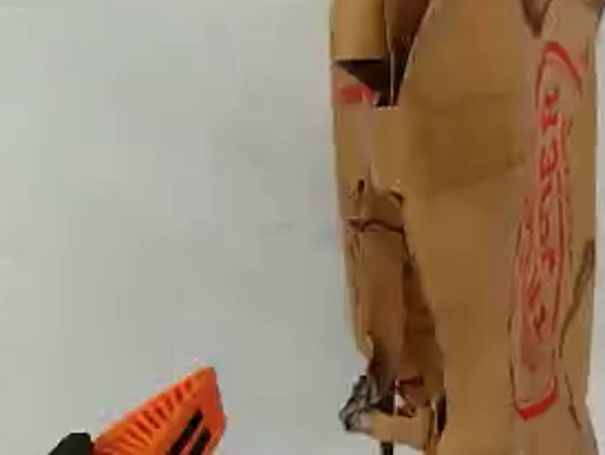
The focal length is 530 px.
the surface at (221, 127) distance from the surface at (296, 65) (centimetres): 7.3
dist the surface at (436, 250) to the surface at (175, 286) (centimetres): 36.4
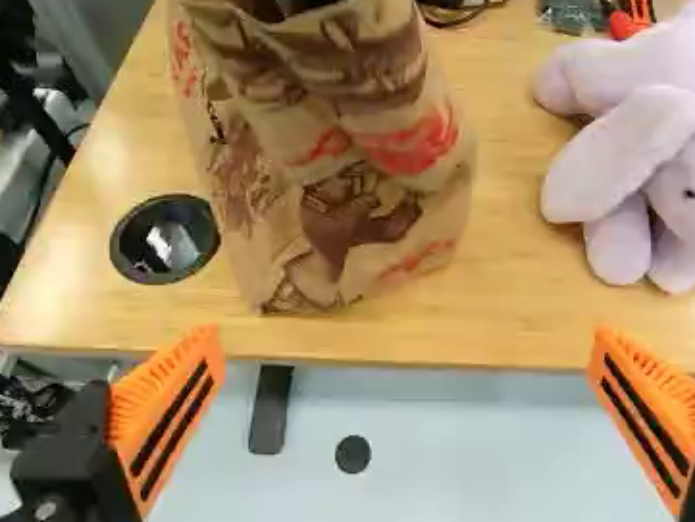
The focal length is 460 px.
the surface at (601, 270) distance from the surface at (543, 497) (centimetres): 74.0
dist the surface at (455, 480) to the surface at (147, 208) (centimetres): 81.3
